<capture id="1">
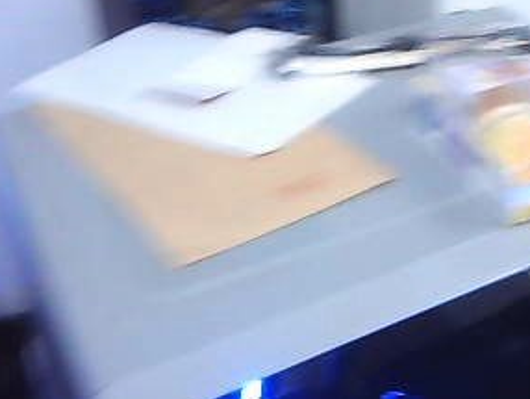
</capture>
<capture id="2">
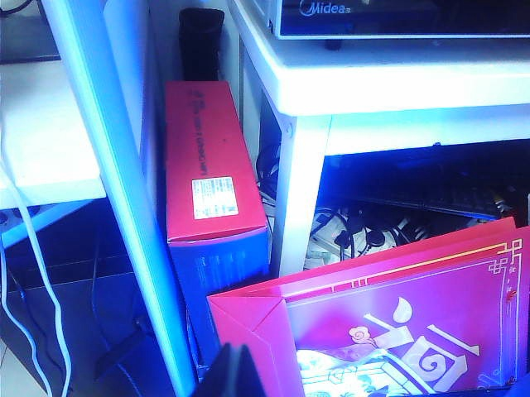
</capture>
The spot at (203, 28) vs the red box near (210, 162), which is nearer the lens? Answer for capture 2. The red box near (210, 162)
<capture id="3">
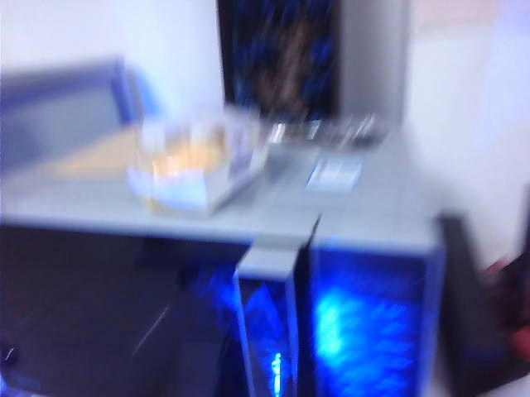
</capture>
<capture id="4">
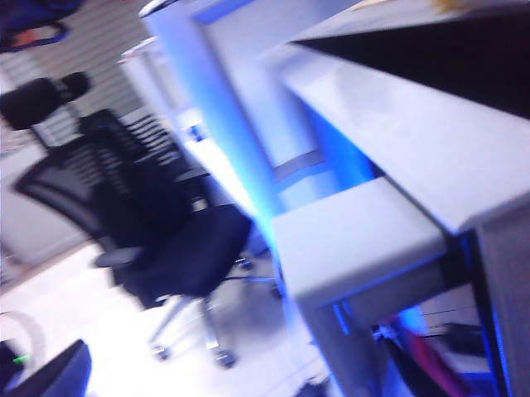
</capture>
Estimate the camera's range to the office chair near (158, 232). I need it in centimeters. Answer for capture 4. 145.4 centimetres
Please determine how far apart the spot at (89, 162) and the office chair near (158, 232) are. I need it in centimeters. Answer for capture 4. 36.0 centimetres
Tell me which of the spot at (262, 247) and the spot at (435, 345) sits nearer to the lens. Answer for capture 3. The spot at (262, 247)
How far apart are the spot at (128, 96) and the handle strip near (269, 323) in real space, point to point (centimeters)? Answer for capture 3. 76.5 centimetres
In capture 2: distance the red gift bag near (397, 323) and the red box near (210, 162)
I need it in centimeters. 32.0 centimetres
